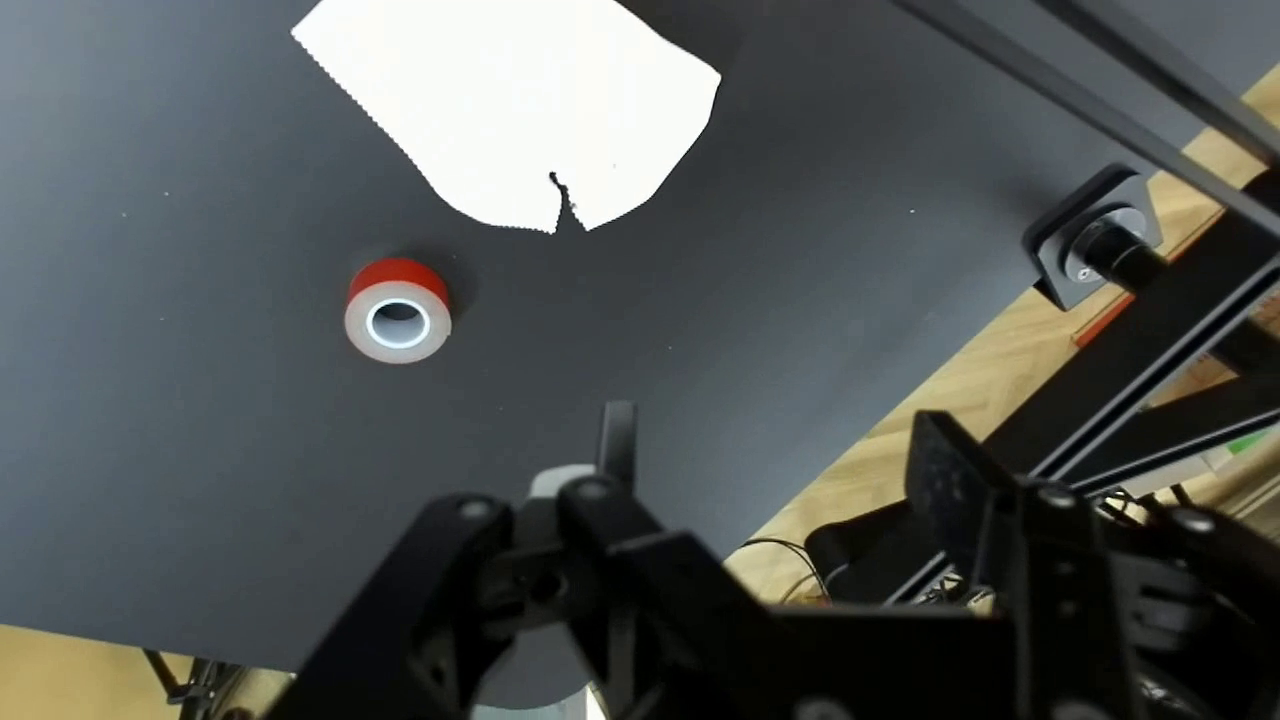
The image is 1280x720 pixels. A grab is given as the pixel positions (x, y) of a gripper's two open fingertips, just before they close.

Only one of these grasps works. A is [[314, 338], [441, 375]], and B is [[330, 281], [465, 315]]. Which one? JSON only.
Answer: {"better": "B", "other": "slips"}

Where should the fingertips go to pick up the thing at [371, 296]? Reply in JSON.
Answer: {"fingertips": [[326, 300], [468, 308]]}

